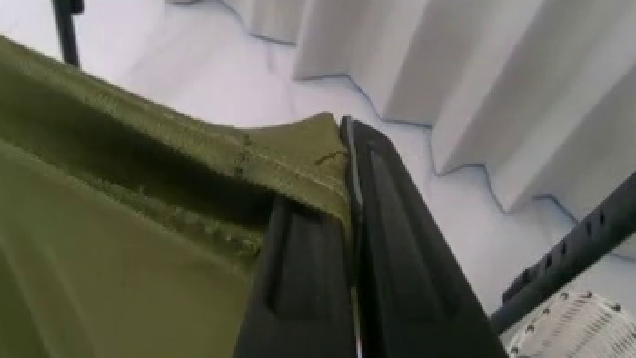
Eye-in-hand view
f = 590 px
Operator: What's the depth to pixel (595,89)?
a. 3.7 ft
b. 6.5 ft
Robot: a. 3.7 ft
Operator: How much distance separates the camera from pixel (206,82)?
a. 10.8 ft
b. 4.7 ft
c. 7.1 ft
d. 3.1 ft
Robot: b. 4.7 ft
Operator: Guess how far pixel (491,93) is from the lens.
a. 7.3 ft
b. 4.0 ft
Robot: b. 4.0 ft
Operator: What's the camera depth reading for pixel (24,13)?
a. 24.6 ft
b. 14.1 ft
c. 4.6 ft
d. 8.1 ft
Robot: c. 4.6 ft
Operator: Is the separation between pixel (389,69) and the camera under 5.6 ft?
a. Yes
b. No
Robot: a. Yes
